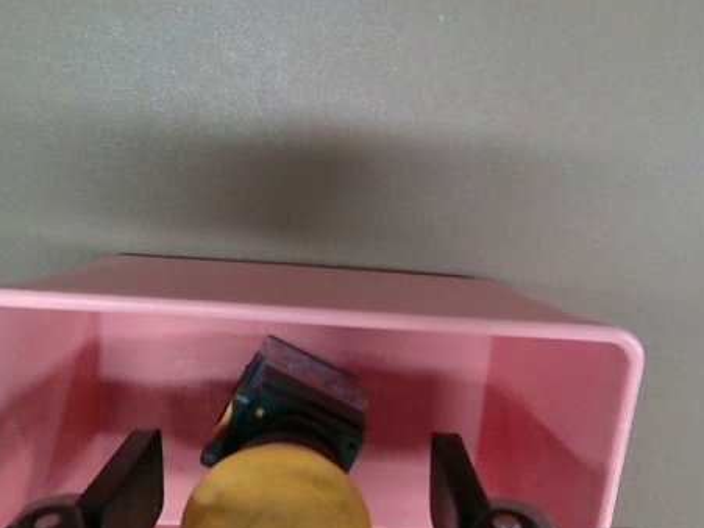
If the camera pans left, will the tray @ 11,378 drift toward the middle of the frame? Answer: Yes.
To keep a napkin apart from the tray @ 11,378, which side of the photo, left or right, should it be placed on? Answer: Right.
